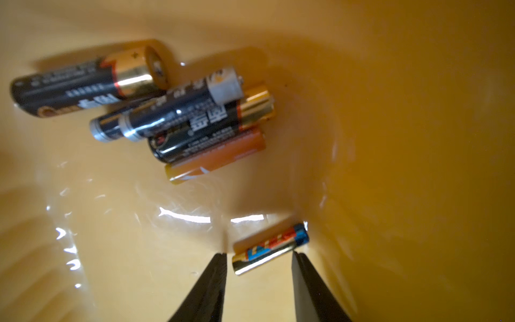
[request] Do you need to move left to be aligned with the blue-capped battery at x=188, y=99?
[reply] Yes
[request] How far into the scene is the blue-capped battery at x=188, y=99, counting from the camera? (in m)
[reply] 0.060 metres
